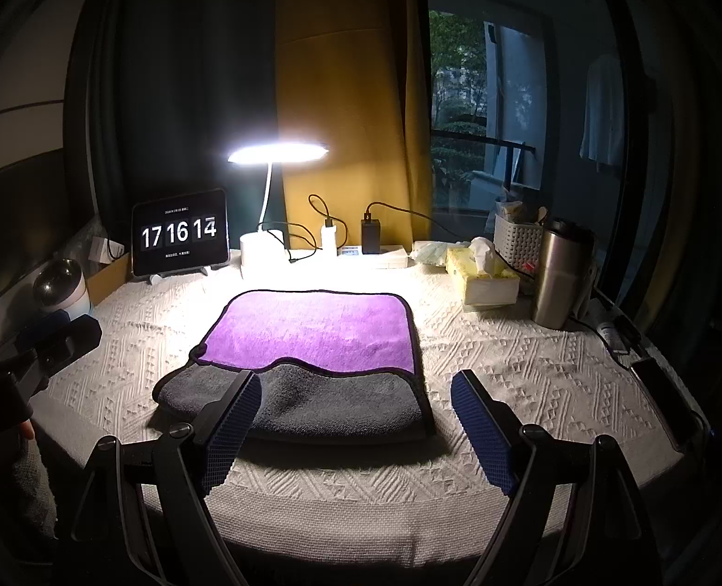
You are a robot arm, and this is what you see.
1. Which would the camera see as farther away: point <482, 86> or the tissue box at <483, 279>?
My answer is point <482, 86>.
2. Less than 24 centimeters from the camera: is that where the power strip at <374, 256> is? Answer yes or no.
no
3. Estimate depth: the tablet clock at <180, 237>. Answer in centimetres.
54.3 centimeters from the camera.
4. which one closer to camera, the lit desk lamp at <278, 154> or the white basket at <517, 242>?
The nearer one is the lit desk lamp.
